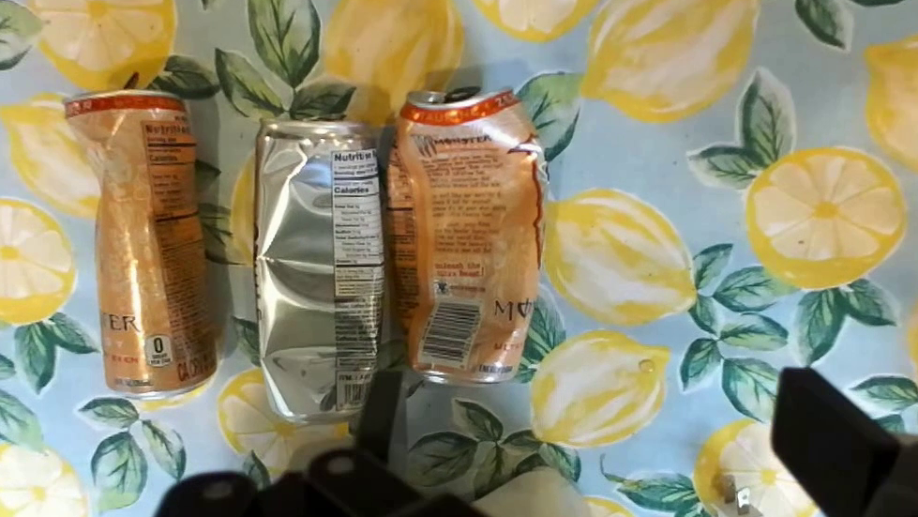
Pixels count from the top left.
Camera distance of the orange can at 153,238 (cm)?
about 34.0 cm

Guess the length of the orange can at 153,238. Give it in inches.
about 6.0 in

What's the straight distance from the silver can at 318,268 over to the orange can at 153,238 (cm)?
about 8.2 cm

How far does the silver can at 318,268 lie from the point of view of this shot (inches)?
about 13.6 in

